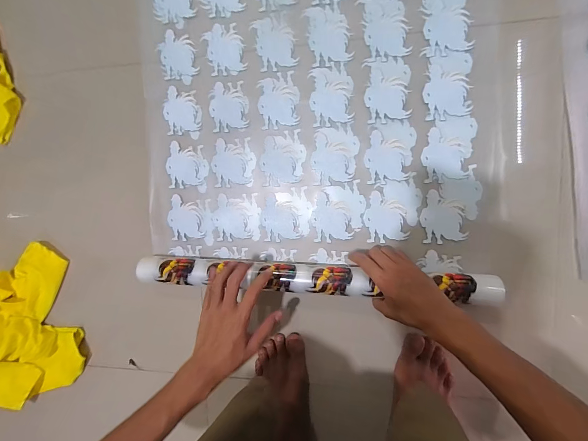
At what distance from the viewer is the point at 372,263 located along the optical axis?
43.1 cm

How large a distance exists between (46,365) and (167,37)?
0.727 meters

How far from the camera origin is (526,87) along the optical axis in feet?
1.436

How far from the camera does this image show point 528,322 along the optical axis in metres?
0.461

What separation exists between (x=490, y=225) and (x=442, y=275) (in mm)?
117

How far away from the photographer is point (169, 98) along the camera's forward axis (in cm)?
53.9

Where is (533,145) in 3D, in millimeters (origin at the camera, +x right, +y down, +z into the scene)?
(370, -116, 442)

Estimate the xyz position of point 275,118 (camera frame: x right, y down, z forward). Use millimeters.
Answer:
(-32, -180, 506)

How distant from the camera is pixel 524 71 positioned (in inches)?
17.17

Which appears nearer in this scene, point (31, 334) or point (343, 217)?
point (343, 217)

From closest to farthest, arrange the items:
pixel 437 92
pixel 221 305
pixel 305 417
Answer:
pixel 221 305
pixel 437 92
pixel 305 417

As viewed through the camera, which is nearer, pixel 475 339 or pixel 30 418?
pixel 475 339

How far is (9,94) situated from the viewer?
586 mm

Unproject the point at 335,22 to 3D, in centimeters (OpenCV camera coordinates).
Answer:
(7.0, -33.2, 48.0)

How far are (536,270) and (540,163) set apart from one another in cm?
16.7

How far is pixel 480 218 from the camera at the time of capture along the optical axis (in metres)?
0.464

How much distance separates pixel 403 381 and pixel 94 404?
161.6 cm

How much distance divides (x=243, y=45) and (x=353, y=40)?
0.192 meters

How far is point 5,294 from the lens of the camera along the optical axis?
0.609 meters

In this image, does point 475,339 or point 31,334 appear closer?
point 475,339

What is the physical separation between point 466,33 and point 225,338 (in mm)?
587

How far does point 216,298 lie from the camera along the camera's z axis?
41.4cm

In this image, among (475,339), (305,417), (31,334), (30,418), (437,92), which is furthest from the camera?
(30,418)
